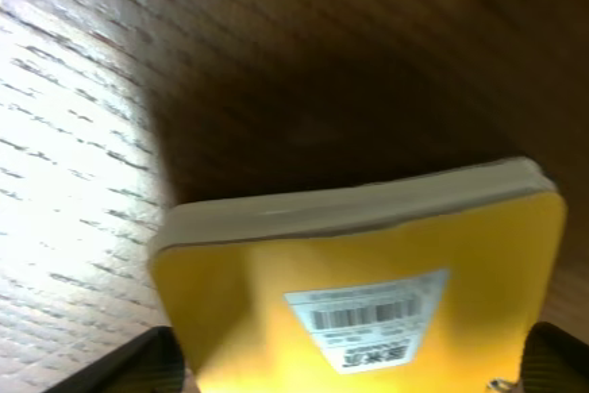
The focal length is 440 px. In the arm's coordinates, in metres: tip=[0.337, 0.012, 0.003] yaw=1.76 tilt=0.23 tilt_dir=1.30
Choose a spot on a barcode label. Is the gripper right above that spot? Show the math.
Barcode label: at (366, 293)
Where the gripper would land: (347, 357)
Gap right in the image ≈ 0.003 m
Gap up in the image ≈ 0.021 m
Image right, in the arm's axes = (cos(yaw), sin(yaw)) = (cos(1.76), sin(1.76)) = (-0.188, 0.982)
Image up, in the arm's axes = (-sin(yaw), cos(yaw)) = (-0.982, -0.188)
Move = gap right * image right + gap up * image up = 0.003 * (-0.188, 0.982) + 0.021 * (-0.982, -0.188) = (-0.021, -0.001) m
New position = tip + move = (0.337, 0.012) + (-0.021, -0.001) = (0.316, 0.011) m
Length of the move = sqrt((-0.021)^2 + (-0.001)^2) = 0.021 m
Lined up (within 0.02 m)? 0.021 >= 0.02, so no
